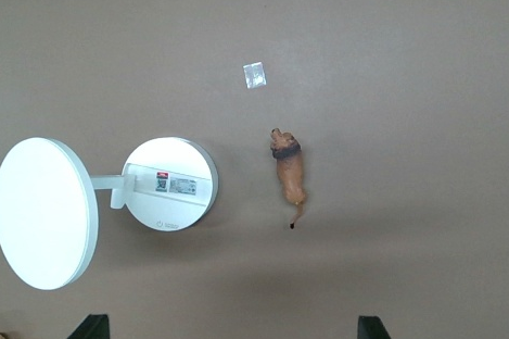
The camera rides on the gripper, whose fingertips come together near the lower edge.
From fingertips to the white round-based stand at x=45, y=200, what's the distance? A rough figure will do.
221 mm
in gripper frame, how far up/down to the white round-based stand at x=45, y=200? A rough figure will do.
up: 23 mm
